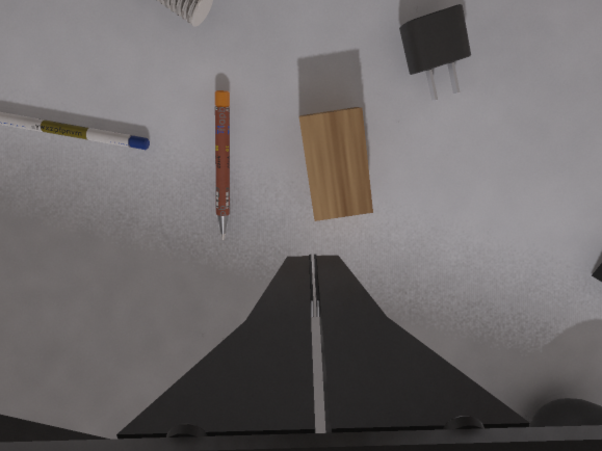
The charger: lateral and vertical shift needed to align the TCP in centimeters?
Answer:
right by 6.8, up by 5.6
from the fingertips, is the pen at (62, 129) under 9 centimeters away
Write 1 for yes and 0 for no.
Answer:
0
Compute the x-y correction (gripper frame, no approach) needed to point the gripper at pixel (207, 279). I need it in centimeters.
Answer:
left by 6.8, down by 9.0
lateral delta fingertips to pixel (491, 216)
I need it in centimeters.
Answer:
right by 12.1
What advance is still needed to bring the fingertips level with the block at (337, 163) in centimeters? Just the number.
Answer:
10.6
